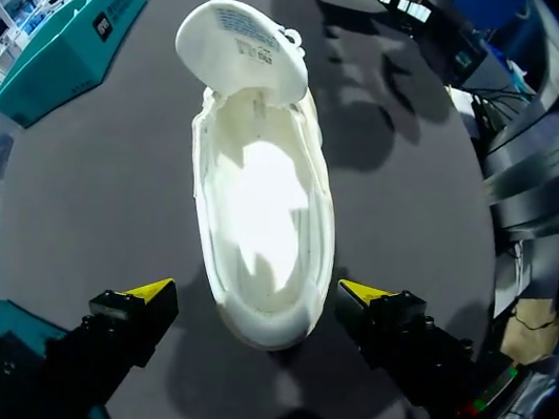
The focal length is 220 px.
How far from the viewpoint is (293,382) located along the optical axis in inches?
7.05

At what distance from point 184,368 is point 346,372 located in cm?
17.2

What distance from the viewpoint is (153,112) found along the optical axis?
233mm

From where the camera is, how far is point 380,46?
0.908 feet

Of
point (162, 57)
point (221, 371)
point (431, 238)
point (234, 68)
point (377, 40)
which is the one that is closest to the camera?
point (234, 68)

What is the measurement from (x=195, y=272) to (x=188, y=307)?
0.122 ft

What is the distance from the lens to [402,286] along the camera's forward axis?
20.3cm

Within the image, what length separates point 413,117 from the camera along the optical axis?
0.25 meters

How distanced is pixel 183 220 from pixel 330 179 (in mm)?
155

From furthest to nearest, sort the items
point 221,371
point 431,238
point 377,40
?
point 377,40
point 431,238
point 221,371

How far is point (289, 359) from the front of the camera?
0.608ft

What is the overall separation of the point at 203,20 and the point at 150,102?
0.22 m

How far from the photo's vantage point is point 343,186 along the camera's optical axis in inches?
8.74

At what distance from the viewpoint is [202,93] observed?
240 mm

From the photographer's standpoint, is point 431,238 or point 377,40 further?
point 377,40

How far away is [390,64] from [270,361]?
433 mm

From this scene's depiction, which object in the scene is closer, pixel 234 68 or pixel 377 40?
pixel 234 68

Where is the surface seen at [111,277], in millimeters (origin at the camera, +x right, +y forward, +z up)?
(-188, 191, -79)

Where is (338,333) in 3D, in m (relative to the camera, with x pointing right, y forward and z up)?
(0.061, 0.192, -0.124)

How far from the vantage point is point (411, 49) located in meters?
0.28

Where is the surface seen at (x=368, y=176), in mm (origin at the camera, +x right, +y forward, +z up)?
(96, 225, 35)

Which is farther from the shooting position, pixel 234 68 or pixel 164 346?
pixel 164 346

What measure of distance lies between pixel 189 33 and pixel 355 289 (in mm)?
146
